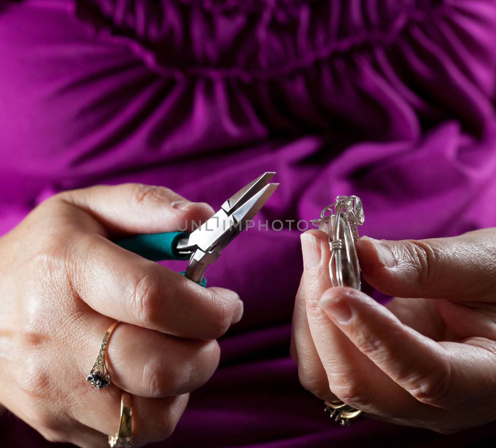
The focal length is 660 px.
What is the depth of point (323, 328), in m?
0.209
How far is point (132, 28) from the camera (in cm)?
29.9
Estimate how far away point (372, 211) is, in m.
0.294
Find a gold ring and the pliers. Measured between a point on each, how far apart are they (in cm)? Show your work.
Gold ring: pixel (100, 364), depth ≈ 22.7 cm
Pliers: pixel (205, 233), depth ≈ 22.3 cm
Difference across the image ≈ 5.8 cm
Depth difference = 22.7 - 22.3 = 0.4 cm
Distance = √(difference across the image² + depth difference²) = √(5.8² + 0.4²) = 5.8 cm
